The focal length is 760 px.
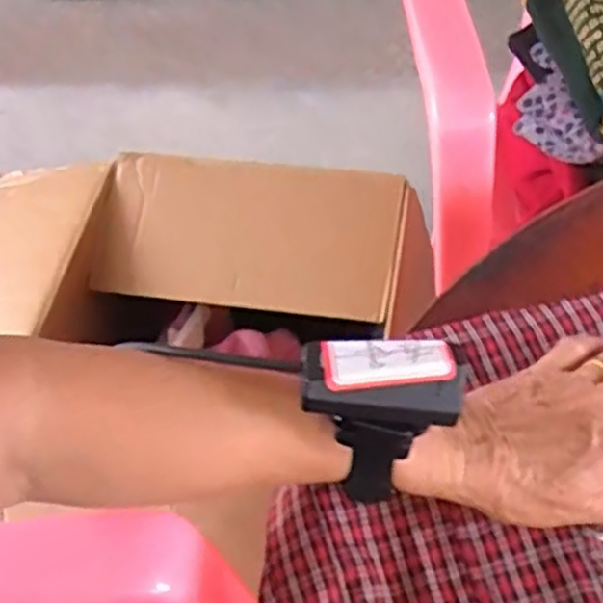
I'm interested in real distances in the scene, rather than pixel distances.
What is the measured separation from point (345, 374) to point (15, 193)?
636mm

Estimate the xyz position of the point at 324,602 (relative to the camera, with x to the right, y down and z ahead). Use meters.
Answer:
(0.011, 0.143, 0.360)

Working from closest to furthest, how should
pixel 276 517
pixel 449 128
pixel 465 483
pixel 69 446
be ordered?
pixel 69 446
pixel 465 483
pixel 276 517
pixel 449 128

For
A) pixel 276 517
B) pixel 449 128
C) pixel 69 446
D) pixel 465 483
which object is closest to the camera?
pixel 69 446

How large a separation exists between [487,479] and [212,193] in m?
0.506

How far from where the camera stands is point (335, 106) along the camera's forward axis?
54.49 inches

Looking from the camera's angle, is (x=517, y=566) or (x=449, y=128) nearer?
(x=517, y=566)

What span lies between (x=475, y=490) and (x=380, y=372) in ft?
0.280

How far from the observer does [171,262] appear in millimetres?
796

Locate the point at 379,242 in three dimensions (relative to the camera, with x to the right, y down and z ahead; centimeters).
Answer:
(7.8, -5.9, 76.9)

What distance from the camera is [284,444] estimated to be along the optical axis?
350mm

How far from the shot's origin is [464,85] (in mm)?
553

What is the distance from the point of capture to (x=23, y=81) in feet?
4.660

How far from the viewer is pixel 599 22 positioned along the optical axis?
0.577 m

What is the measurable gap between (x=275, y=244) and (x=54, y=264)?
230 millimetres

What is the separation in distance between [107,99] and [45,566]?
1.014m

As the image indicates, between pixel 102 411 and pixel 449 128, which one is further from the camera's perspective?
pixel 449 128

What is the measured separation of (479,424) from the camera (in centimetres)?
37.1

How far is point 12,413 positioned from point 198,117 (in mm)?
1088

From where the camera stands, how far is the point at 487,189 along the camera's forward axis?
22.23 inches

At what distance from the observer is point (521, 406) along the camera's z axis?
383 mm

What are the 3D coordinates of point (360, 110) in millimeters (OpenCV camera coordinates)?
(108, -345, 1387)
